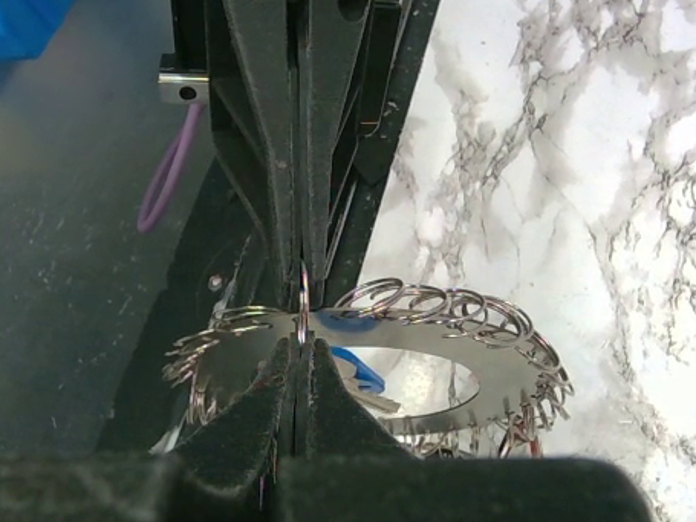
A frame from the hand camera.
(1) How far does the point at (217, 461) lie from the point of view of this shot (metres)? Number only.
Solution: 0.076
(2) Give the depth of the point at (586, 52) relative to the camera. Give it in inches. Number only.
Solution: 17.6
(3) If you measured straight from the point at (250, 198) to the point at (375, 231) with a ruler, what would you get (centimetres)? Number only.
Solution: 23.9
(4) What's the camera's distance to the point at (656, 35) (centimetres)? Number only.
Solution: 43.5
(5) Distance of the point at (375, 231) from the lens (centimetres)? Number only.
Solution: 42.5
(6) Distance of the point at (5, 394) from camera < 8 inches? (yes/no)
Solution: no
